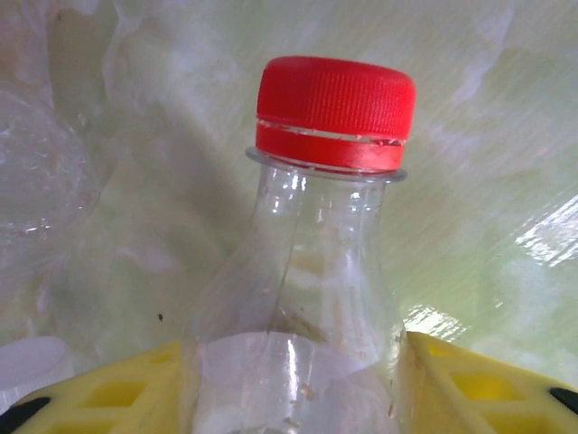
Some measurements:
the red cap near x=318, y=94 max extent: 3.0 cm.
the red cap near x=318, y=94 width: 1.9 cm.
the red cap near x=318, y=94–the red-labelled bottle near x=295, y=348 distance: 4.6 cm.
